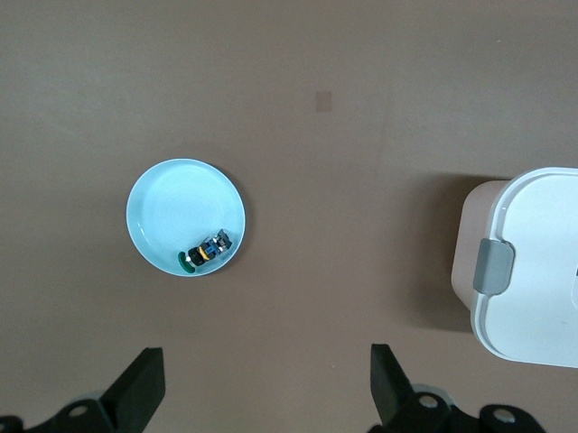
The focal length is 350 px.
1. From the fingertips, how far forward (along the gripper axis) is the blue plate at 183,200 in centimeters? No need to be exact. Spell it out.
thirty-nine centimetres
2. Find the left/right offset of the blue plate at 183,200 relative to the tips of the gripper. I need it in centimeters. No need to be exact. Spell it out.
sixteen centimetres to the left
